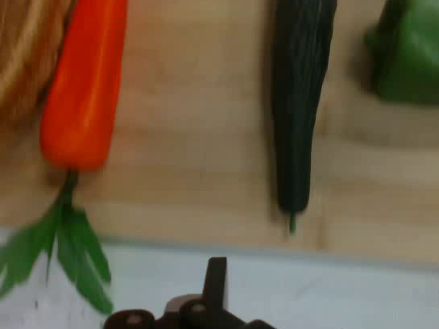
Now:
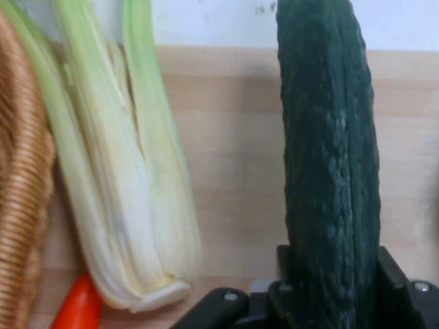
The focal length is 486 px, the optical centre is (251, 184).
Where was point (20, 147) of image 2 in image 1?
out of view
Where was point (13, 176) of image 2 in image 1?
out of view
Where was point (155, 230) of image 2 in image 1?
out of view
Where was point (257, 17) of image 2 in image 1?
out of view
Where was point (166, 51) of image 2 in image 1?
out of view
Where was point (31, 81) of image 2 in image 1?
out of view
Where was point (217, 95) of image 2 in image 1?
out of view
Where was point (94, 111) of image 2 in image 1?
out of view
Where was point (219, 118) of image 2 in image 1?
out of view
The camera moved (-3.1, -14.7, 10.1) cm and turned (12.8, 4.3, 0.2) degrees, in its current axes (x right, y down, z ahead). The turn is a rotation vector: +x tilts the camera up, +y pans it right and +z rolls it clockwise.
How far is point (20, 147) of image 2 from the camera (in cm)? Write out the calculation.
In image 1: out of view, so can't triangulate
Depth by eye ≈ 20.1 cm
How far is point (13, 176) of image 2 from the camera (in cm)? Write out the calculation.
In image 1: out of view, so can't triangulate
Depth by eye ≈ 19.7 cm
